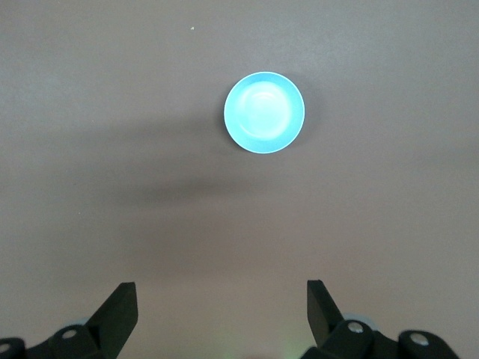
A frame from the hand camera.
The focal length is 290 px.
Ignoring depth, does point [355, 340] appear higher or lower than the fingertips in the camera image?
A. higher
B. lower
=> B
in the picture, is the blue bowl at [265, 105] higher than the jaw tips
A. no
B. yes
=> B
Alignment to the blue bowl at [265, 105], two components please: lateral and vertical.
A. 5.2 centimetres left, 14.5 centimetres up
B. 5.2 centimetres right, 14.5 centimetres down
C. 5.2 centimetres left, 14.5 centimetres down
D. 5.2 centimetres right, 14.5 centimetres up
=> D
